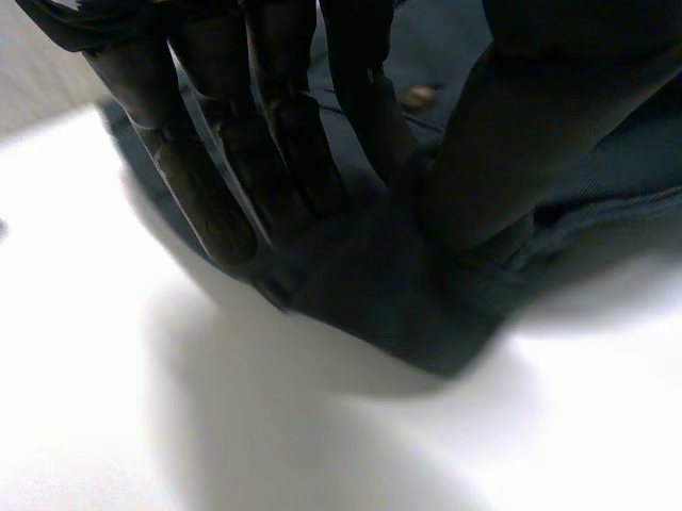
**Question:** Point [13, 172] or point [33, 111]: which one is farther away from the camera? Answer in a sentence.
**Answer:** Of point [13, 172] and point [33, 111], the one farther from the camera is point [33, 111].

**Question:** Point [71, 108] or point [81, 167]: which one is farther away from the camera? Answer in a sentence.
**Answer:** Of point [71, 108] and point [81, 167], the one farther from the camera is point [71, 108].

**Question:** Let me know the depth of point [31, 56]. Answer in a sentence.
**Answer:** The scene depth at point [31, 56] is 58.2 centimeters.

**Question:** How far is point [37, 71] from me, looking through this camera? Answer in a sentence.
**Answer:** Relative to the camera, point [37, 71] sits at a depth of 59.2 centimeters.

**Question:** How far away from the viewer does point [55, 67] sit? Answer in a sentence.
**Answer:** Measured from the camera, point [55, 67] is 60.4 centimeters away.

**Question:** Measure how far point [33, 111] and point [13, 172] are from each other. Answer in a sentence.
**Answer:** The distance separating point [33, 111] and point [13, 172] is roughly 27.4 centimeters.

